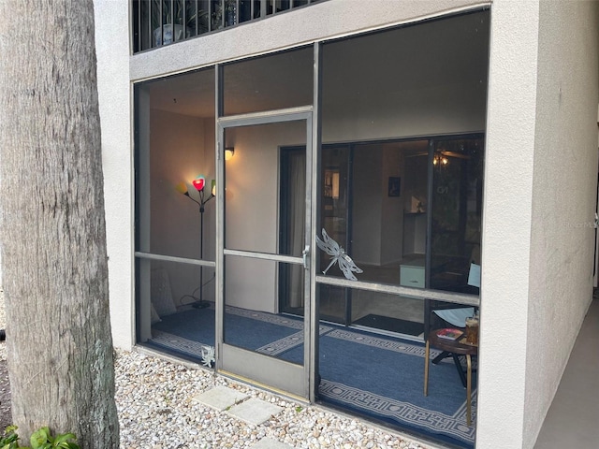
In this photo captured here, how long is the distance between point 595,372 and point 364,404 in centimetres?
216

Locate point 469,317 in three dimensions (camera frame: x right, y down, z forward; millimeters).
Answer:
(1351, 741, 3633)

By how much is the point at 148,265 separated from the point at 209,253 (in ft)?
6.38

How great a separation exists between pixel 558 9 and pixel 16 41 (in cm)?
279

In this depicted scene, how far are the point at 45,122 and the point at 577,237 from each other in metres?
4.61

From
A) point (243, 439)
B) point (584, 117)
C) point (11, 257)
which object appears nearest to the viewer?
point (11, 257)

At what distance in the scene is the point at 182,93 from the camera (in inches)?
197

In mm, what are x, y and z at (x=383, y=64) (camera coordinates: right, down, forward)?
(751, -1439, 4094)

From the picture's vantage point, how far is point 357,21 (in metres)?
2.83

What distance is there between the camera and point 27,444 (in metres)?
1.98

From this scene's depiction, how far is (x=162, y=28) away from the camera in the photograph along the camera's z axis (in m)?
4.05

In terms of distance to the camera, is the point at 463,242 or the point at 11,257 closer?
the point at 11,257

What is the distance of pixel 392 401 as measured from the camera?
332cm

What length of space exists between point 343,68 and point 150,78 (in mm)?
1778

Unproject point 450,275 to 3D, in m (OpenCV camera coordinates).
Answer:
(1.54, 0.52, 4.67)

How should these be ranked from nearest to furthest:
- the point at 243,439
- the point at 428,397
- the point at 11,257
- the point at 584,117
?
1. the point at 11,257
2. the point at 243,439
3. the point at 428,397
4. the point at 584,117

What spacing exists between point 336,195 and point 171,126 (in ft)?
7.81

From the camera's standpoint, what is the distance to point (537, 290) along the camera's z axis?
2.47 metres

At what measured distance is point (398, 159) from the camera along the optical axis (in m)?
4.96

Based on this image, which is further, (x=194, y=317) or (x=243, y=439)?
(x=194, y=317)

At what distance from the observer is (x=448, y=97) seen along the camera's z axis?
4.48 m

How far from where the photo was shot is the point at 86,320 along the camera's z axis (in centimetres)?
197

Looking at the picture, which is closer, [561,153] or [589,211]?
[561,153]
